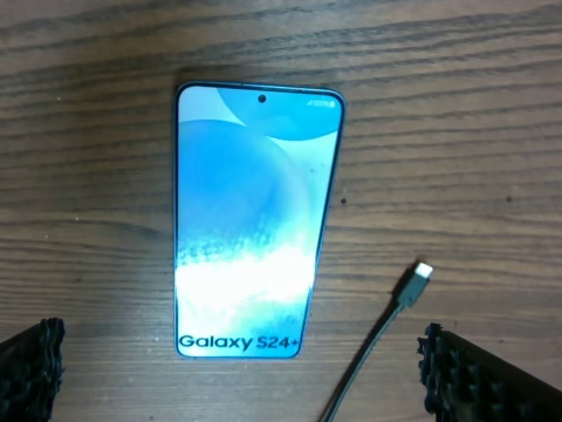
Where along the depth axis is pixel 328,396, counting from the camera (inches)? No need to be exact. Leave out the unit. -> 10
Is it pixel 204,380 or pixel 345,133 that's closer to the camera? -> pixel 345,133
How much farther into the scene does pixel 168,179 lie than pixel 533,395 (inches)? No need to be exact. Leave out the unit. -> 4
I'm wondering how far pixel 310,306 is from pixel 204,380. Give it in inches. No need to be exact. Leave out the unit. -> 3
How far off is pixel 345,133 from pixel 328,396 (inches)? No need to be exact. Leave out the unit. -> 7
